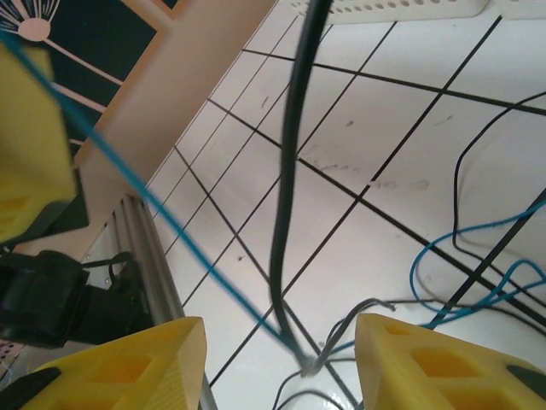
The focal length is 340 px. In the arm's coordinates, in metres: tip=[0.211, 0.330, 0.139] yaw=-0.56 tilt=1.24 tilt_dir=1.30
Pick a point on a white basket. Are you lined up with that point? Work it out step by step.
White basket: pixel (344, 12)
Spot straight below the gripper: (446, 393)
Error right in the picture ~ 0.024 m (as if seen from straight overhead; perspective puts the point's pixel left of the landing spot)
Error up in the picture ~ 0.346 m
Picture right, in the arm's axes = (cos(yaw), sin(yaw)) = (cos(-0.56), sin(-0.56)) = (0.847, -0.531)
Picture up, in the arm's axes = (-sin(yaw), cos(yaw)) = (0.531, 0.847)
Move = error right * picture right + error up * picture up = 0.024 * (0.847, -0.531) + 0.346 * (0.531, 0.847) = (0.204, 0.280) m
New position = tip + move = (0.211, 0.330) + (0.204, 0.280) = (0.415, 0.610) m
Distance to move = sqrt(0.204**2 + 0.280**2) = 0.346 m
Lined up (within 0.02 m)? 0.346 >= 0.02, so no
